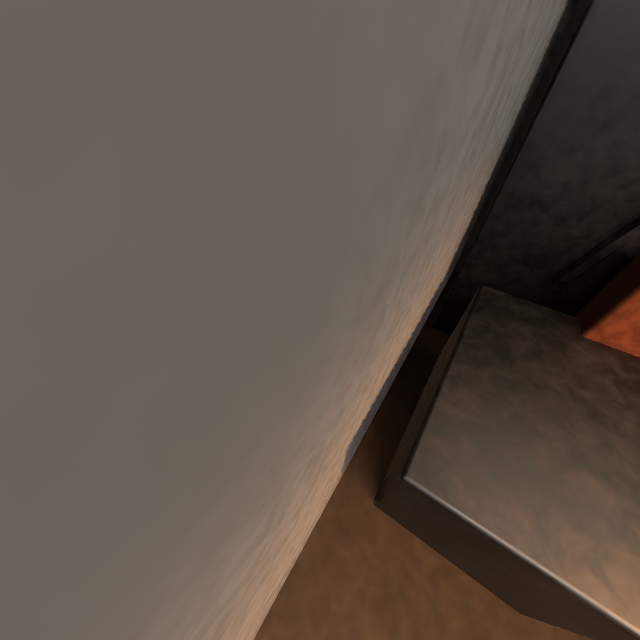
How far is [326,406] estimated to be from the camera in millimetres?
325

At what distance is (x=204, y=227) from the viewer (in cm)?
8.1

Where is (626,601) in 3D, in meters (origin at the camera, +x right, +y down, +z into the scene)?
(0.595, 0.546, 0.516)

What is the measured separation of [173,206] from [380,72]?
0.399ft

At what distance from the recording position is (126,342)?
0.247ft

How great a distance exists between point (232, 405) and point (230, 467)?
0.058 m

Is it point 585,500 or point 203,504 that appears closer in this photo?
point 203,504

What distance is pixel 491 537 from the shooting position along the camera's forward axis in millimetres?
586

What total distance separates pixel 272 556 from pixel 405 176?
602 millimetres

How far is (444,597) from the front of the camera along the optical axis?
905 millimetres

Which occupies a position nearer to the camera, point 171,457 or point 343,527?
point 171,457

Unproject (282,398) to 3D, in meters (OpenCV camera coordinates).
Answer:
(-0.027, 0.057, 0.193)

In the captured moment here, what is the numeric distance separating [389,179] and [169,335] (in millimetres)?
176

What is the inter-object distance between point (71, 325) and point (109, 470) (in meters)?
0.057

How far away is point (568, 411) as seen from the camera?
75.7 cm

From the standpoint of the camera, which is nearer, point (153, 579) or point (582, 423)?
point (153, 579)

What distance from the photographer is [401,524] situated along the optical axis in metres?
1.008

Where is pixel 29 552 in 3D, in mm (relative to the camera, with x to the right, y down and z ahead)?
(-85, 68, 77)

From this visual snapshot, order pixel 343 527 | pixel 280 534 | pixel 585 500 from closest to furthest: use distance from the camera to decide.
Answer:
pixel 280 534, pixel 585 500, pixel 343 527

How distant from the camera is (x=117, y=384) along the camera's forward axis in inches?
3.09

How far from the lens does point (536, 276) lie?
3.712 feet

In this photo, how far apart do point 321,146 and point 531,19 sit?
21.86 inches

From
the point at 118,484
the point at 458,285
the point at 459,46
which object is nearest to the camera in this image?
the point at 118,484
